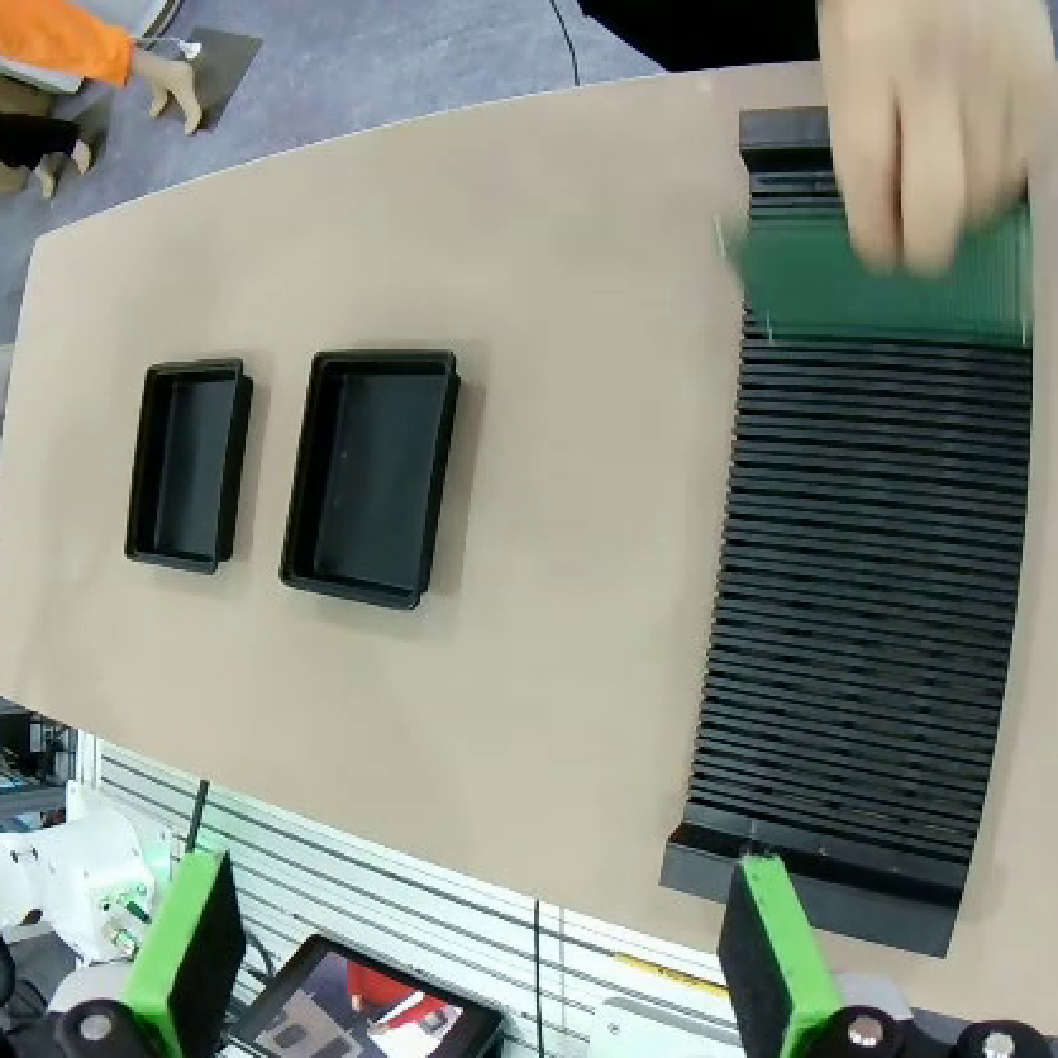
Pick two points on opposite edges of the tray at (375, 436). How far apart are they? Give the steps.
True span ≈ 18.9 cm
Edges: (351, 599), (388, 354)
Span in the image = sqrt((388 - 351)^2 + (599 - 354)^2) = 248 px
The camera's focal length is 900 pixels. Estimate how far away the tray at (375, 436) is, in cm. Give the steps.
Distance = focal length * true span / span in the image = 900 * 18.9 / 248 = 68.6 cm
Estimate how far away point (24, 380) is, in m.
1.016
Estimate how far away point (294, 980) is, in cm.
87.0
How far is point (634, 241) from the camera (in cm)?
57.6
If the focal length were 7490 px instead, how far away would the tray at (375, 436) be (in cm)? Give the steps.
Distance = focal length * true span / span in the image = 7490 * 18.9 / 248 = 570.8 cm
